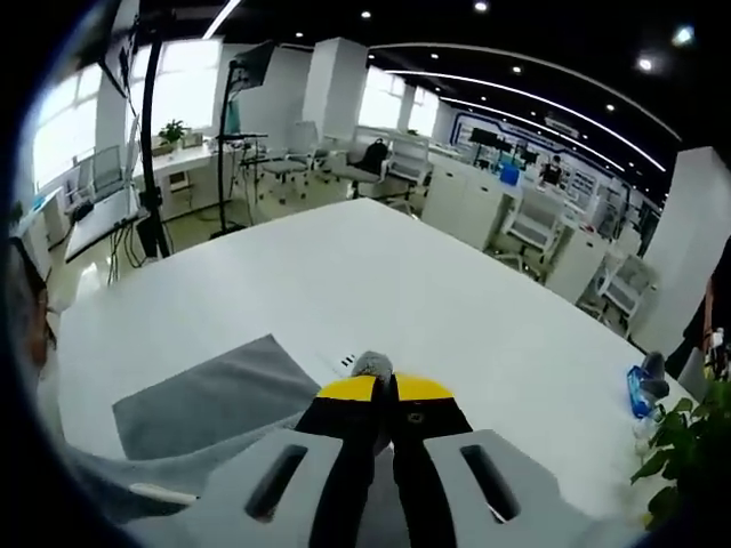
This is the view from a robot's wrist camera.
Judging by eye, the spot at [497, 402] is 31.3 cm from the camera.
Comparing how far the spot at [299, 375] and the spot at [516, 152] are from the camera, the farther is the spot at [516, 152].
The spot at [540, 314] has a depth from the camera of 52.4 cm.
Seen from the camera, the spot at [449, 175] lies at a depth of 230.5 cm.
Comparing the spot at [471, 409] and the spot at [319, 199], the smaller distance from the camera belongs to the spot at [471, 409].
The Euclidean distance from the spot at [540, 314] to the spot at [516, 152] measures 554.3 cm.
